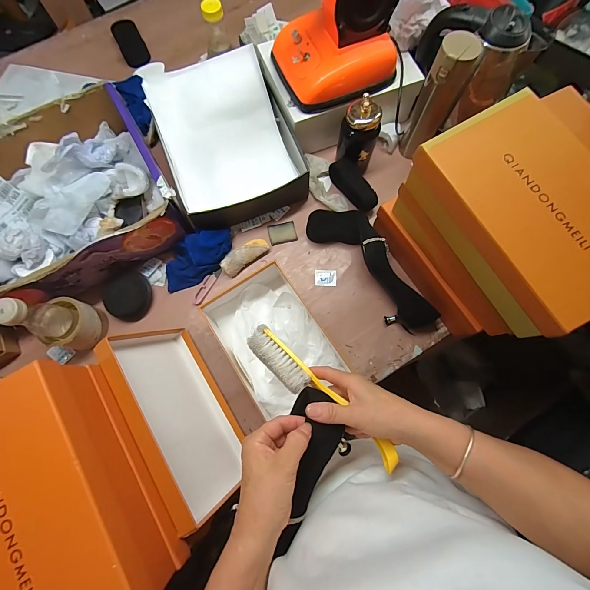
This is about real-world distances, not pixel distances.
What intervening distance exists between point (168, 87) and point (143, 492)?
72.9cm

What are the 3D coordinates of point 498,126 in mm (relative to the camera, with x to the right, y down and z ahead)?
(262, -218, 403)

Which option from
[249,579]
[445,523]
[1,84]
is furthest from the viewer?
[1,84]

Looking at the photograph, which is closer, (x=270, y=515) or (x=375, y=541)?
(x=375, y=541)

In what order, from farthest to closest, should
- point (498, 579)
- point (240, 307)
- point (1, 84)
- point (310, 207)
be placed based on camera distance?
1. point (1, 84)
2. point (310, 207)
3. point (240, 307)
4. point (498, 579)

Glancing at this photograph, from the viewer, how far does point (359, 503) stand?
32.1 centimetres

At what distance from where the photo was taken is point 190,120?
65.6 cm

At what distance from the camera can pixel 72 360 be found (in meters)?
0.61

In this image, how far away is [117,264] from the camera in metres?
0.65

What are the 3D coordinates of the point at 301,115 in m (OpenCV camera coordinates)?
(0.014, -0.363, 0.631)

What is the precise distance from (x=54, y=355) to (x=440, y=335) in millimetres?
766

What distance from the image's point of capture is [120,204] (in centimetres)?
68.6

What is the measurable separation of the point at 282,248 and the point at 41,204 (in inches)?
19.06

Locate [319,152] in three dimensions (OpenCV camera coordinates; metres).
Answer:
(0.056, -0.326, 0.717)

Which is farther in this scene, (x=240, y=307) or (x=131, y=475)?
(x=240, y=307)

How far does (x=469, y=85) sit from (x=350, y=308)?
1.665 feet

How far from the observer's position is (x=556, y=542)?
0.29 meters

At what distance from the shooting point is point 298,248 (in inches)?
26.67

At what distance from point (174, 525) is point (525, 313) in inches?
20.92

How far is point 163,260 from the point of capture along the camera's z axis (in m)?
0.67

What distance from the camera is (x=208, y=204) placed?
65.0 cm

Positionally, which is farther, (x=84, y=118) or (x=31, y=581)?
(x=84, y=118)

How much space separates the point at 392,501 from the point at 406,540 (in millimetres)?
57
